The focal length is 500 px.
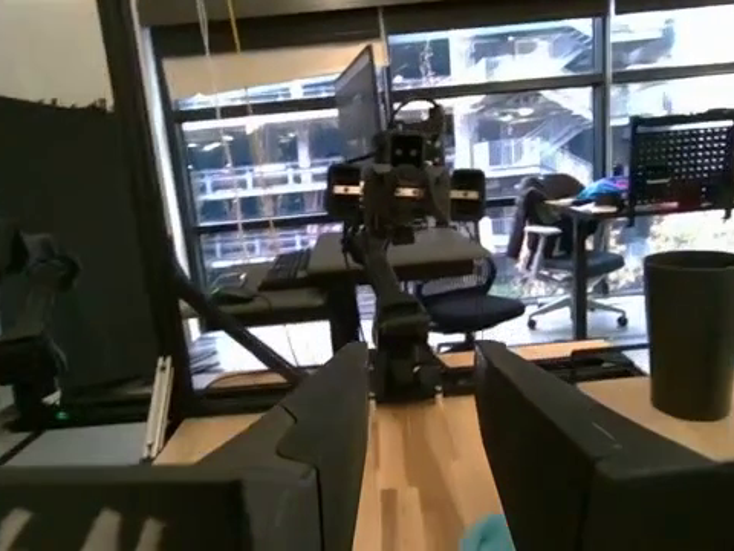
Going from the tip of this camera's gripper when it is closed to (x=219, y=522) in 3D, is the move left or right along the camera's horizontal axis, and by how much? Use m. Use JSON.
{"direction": "left", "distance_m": 0.024}

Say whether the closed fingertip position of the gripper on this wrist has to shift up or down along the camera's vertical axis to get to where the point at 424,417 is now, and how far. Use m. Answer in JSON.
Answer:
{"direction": "down", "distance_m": 0.195}

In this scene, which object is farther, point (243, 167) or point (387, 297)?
point (243, 167)

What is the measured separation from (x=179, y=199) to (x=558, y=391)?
4211mm

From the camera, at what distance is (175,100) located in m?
3.863

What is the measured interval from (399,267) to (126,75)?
2.382ft

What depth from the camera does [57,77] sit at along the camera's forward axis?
3.331 metres

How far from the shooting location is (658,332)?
397 mm

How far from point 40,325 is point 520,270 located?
331.1 centimetres

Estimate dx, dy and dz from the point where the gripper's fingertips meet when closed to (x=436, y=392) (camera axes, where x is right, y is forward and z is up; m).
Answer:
(0.100, 0.687, -0.171)

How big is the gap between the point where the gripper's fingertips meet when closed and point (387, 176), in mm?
475

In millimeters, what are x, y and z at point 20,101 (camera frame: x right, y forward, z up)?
(-2155, 3085, 1081)

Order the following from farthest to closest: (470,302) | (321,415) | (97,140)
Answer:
1. (97,140)
2. (470,302)
3. (321,415)

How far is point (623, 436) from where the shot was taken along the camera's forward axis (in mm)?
63

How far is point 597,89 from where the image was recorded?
12.647 feet

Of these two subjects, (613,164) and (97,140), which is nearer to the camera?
(97,140)

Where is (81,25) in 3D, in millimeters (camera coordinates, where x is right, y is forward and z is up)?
(-1897, 3290, 1665)

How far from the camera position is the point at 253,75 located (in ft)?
12.450

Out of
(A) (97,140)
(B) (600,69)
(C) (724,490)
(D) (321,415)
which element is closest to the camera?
(C) (724,490)

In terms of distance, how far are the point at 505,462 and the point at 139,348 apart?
346.0 cm

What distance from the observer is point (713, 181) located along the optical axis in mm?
2286

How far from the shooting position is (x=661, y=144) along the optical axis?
225.0cm

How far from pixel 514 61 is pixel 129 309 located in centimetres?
333.4

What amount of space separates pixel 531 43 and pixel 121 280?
343.7 centimetres

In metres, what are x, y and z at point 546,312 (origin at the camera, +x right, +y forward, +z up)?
(1.345, 3.644, -0.279)

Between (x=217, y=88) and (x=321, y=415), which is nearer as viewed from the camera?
(x=321, y=415)

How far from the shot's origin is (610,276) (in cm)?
382.9
